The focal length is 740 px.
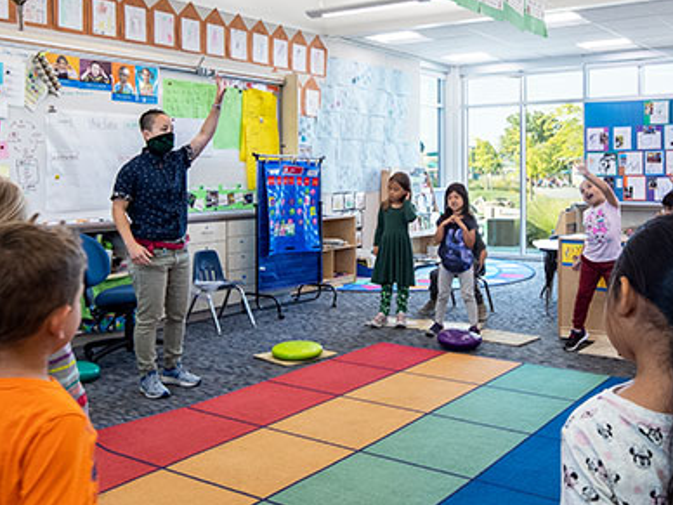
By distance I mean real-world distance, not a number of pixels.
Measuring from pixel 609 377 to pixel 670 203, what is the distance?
1549 mm

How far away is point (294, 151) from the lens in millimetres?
8264

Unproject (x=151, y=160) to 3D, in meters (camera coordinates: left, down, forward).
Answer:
(1.05, -0.54, 4.39)

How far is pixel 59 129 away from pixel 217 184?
5.71 feet

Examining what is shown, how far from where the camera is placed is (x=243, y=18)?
769cm

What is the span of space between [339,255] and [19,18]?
4470 millimetres

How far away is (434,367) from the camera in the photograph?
16.7 feet

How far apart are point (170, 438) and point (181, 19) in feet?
14.9

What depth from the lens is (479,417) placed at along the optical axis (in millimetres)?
3980

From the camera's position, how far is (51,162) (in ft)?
20.1

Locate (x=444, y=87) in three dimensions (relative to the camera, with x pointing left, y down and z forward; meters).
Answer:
(-1.75, -2.65, 11.55)

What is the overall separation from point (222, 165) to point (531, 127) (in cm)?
552

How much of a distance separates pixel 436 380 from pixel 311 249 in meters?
3.41

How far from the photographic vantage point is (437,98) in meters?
11.6

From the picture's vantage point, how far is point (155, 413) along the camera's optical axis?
4.26m

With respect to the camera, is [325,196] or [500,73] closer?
[325,196]

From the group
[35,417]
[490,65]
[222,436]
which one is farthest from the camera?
[490,65]

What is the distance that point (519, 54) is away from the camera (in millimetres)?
10351

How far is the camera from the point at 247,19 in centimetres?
774

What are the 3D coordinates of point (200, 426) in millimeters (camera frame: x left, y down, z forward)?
(691, 891, 4007)

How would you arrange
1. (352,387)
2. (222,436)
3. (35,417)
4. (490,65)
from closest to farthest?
(35,417) < (222,436) < (352,387) < (490,65)

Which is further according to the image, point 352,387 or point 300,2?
point 300,2
